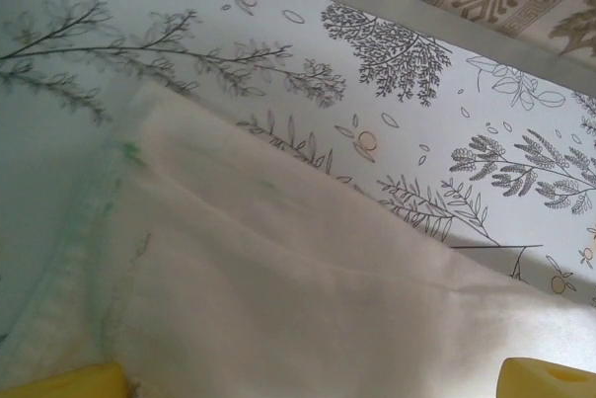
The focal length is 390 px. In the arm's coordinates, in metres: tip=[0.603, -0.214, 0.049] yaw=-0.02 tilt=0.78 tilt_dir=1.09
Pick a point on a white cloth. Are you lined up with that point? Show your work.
White cloth: at (297, 335)
Spot straight below the gripper: (288, 372)
Error right in the picture ≈ 0.004 m
Error up in the picture ≈ 0.010 m
Picture right, in the arm's axes = (cos(yaw), sin(yaw)) = (cos(-0.02), sin(-0.02)) = (1.000, -0.020)
Picture up, in the arm's axes = (-sin(yaw), cos(yaw)) = (0.020, 1.000)
Move = error right * picture right + error up * picture up = 0.004 * (1.000, -0.020) + 0.010 * (0.020, 1.000) = (0.004, 0.010) m
New position = tip + move = (0.603, -0.214) + (0.004, 0.010) = (0.607, -0.204) m
Distance to move = sqrt(0.004^2 + 0.010^2) = 0.011 m
Lined up (within 0.02 m)? 0.011 < 0.02, so yes
